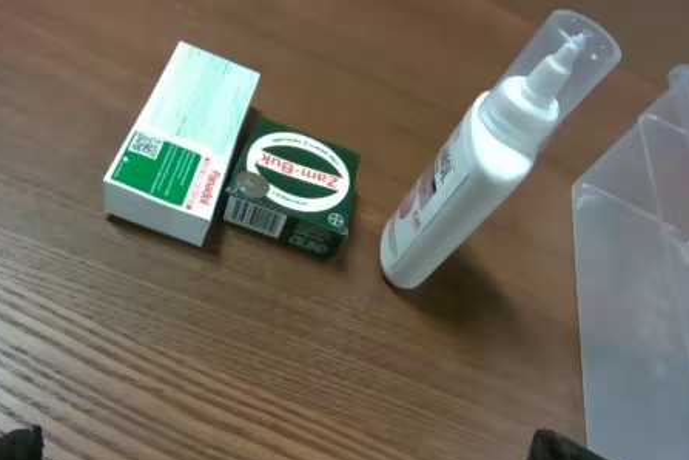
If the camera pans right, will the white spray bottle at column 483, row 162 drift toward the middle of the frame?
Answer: yes
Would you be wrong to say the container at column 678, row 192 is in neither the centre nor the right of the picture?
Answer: yes
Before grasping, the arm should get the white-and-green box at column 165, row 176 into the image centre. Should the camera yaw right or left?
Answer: left
